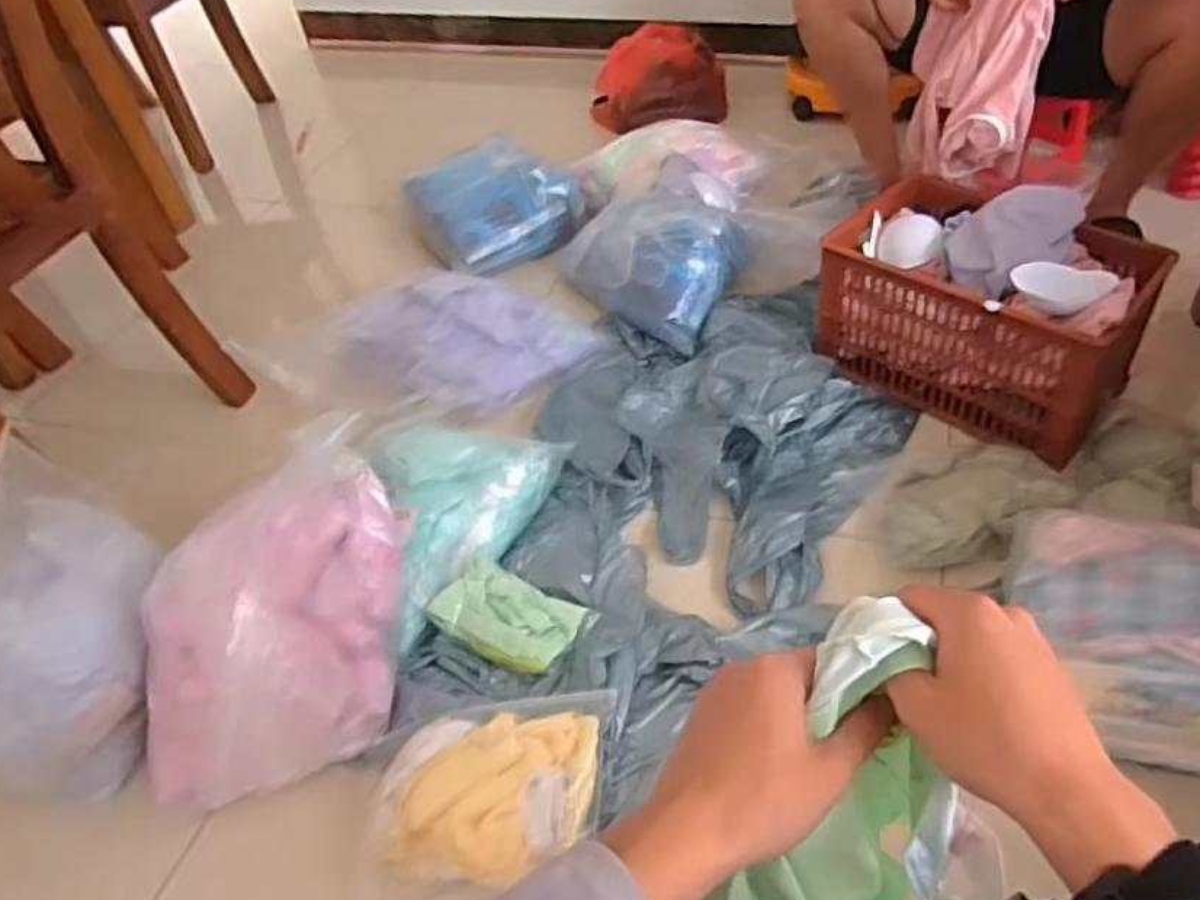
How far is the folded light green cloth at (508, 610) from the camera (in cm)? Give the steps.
Endpoints: (443, 589), (568, 649)
True span ≈ 18.0 cm
Apparent span = √((568 - 443)² + (649 - 589)²) = 139 px
Focal length ≈ 840 px
Distance = focal length · true span / apparent span = 840 · 18.0 / 139 = 108.8 cm
